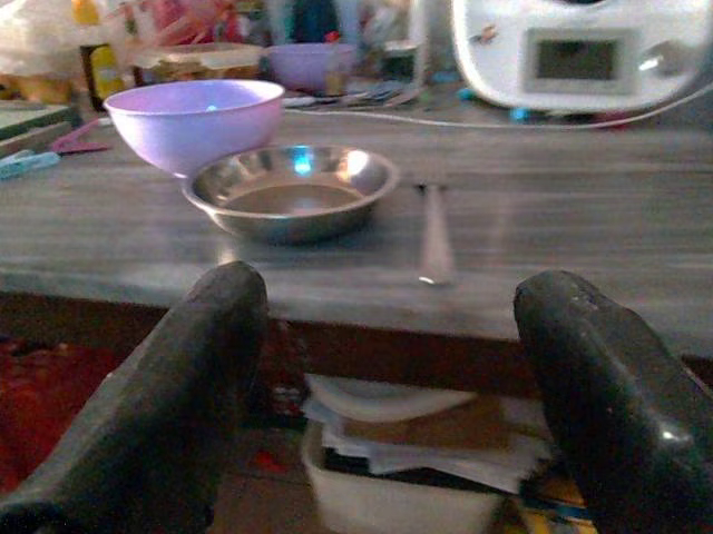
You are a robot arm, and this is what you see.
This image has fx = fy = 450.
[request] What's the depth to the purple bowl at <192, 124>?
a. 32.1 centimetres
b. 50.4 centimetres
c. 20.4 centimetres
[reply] a
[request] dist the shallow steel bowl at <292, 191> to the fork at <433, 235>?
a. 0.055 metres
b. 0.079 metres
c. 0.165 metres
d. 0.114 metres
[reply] d
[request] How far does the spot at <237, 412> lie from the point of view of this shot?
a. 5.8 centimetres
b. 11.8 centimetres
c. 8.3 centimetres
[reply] c
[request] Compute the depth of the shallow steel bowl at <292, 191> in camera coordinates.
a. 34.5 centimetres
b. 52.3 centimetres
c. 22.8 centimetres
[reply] a
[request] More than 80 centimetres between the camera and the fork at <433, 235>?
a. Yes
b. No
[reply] b
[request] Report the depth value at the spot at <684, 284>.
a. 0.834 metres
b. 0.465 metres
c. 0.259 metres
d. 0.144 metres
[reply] c
